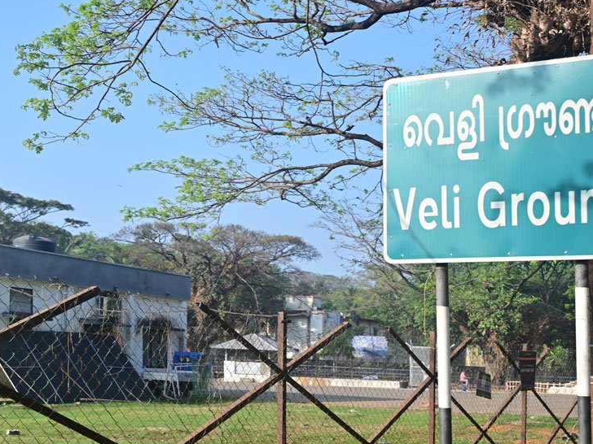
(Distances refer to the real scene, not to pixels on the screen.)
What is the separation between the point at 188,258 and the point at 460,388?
36.6m

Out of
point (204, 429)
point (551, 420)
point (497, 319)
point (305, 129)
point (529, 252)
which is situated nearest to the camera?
point (529, 252)

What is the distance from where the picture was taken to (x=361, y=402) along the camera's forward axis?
1535cm

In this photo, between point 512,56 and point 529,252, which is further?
point 512,56

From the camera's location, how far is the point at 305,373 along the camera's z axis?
9.85 meters

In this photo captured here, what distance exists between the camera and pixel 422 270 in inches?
780

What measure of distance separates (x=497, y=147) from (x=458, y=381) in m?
15.9

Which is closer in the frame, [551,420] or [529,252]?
[529,252]

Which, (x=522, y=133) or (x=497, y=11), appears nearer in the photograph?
(x=522, y=133)

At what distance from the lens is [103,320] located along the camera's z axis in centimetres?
729

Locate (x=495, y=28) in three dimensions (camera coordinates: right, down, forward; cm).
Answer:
(262, -254, 1171)

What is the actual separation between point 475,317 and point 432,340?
109 ft

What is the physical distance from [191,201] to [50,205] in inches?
2430

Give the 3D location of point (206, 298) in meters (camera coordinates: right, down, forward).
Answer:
(-5.14, 4.40, 51.46)

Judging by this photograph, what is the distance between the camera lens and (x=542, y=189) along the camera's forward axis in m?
3.99

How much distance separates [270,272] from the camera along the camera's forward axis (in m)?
60.8

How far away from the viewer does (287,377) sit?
289 inches

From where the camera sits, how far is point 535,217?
3.98 m

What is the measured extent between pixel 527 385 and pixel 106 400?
5597 mm

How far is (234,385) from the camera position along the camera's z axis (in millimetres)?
9968

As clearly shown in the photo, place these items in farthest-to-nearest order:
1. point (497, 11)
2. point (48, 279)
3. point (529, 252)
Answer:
point (48, 279) > point (497, 11) > point (529, 252)

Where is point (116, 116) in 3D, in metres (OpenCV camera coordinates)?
(-1.84, -1.08, 9.44)

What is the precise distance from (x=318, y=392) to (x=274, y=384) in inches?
223
